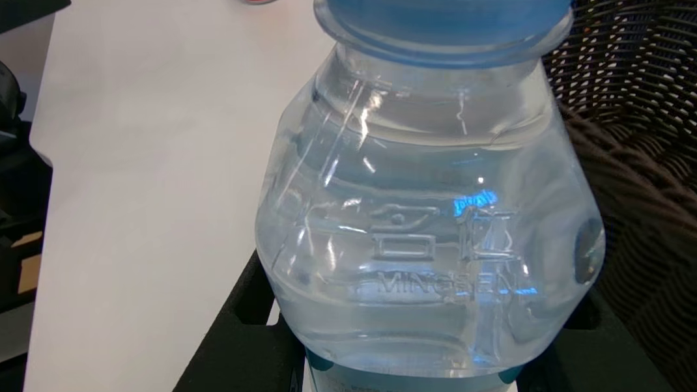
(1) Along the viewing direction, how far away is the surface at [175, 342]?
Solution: Depth: 0.224 meters.
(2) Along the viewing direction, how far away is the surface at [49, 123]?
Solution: Depth: 0.418 meters.
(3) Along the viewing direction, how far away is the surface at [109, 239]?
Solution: Depth: 0.288 meters.
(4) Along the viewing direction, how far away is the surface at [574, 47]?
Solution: Depth: 0.295 meters.
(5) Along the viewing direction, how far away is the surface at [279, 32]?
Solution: Depth: 0.541 meters.
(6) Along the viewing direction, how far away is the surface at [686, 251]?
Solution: Depth: 0.122 meters.
